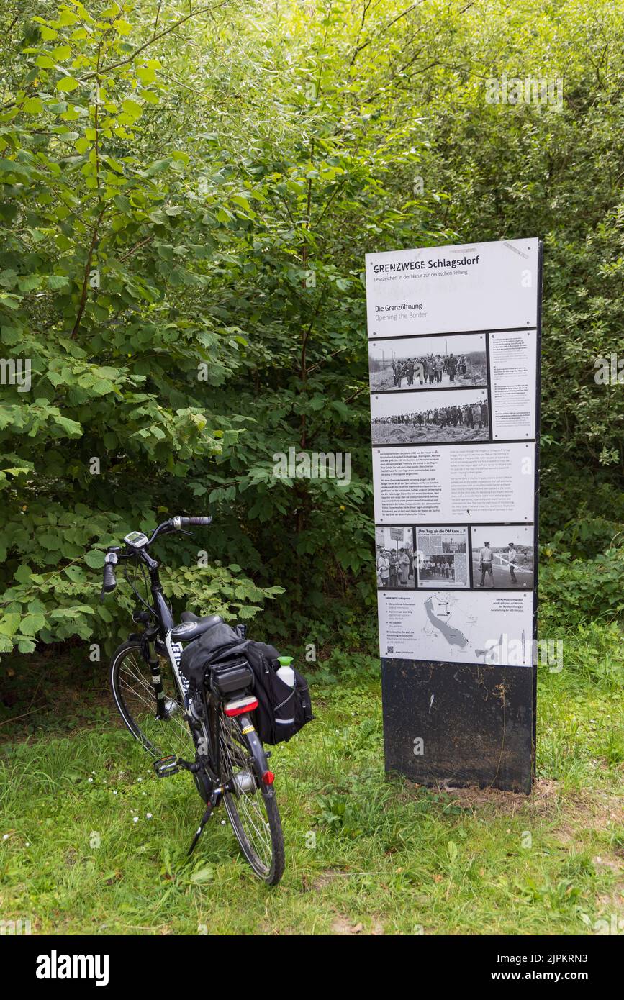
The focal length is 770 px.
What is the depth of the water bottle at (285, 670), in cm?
313.1
